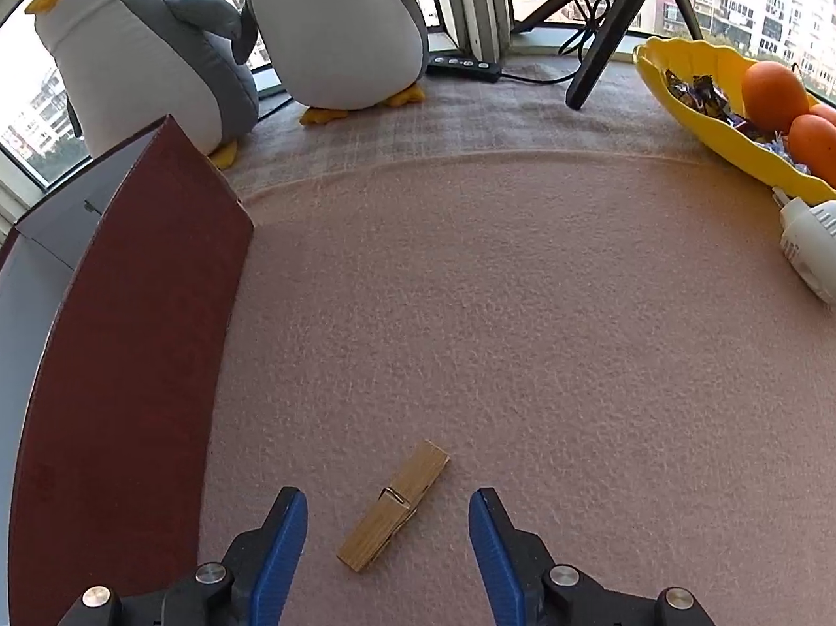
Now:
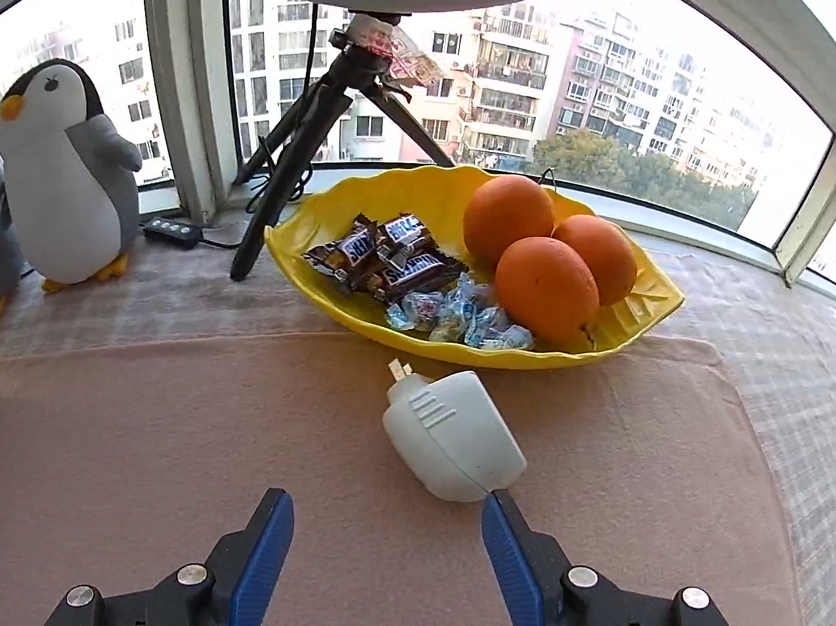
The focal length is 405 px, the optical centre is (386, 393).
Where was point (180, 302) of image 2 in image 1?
[523, 122]
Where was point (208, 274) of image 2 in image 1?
[541, 101]
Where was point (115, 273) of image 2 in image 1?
[413, 99]
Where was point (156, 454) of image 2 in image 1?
[589, 249]
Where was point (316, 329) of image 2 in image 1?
[678, 157]
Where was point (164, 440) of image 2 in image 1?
[591, 235]
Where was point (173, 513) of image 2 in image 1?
[636, 306]
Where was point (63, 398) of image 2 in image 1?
[413, 203]
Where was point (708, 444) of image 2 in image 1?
out of view
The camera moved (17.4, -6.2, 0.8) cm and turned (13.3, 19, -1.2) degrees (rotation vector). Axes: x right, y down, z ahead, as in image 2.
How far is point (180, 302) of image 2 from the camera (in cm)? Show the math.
Same point in image 1: (523, 122)
Lens distortion: too large to triangulate
Depth by eye ≈ 27.7 cm
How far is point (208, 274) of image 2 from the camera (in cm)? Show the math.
Same point in image 1: (541, 101)
Lens distortion: too large to triangulate
Depth by eye ≈ 29.5 cm
